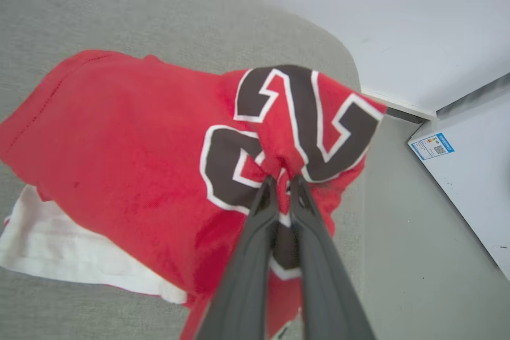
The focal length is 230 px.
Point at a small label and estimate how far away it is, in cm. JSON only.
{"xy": [431, 145], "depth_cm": 78.8}
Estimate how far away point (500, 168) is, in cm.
66.8
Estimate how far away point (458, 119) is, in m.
0.700
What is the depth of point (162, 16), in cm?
22.4
